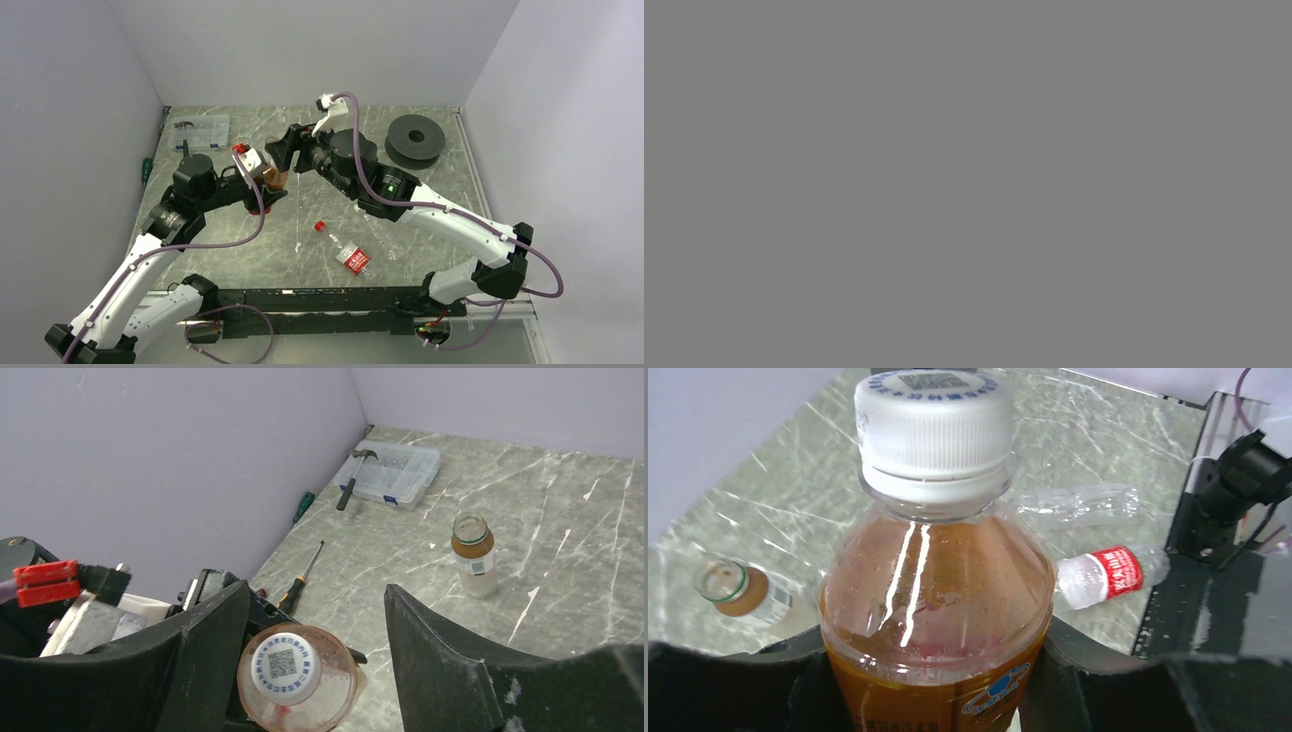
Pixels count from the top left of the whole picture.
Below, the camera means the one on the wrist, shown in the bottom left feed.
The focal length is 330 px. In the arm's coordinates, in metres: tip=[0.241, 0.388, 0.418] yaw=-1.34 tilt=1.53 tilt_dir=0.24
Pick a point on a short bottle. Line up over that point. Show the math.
Short bottle: at (472, 556)
Going straight down, the gripper lands at: (461, 729)
Error right in the image: about 0.074 m
Error up in the image: about 0.173 m
Image right, in the arm's axes = (cos(yaw), sin(yaw)) = (cos(-1.34), sin(-1.34)) = (0.229, -0.973)
Image up, in the arm's axes = (-sin(yaw), cos(yaw)) = (0.973, 0.229)
Move = error right * image right + error up * image up = 0.074 * (0.229, -0.973) + 0.173 * (0.973, 0.229) = (0.185, -0.032) m
Goal = tip + move = (0.241, 0.388) + (0.185, -0.032) = (0.426, 0.356) m
Length of the move = sqrt(0.185^2 + (-0.032)^2) = 0.188 m
Lined up already (within 0.02 m)? 0.188 >= 0.02, so no
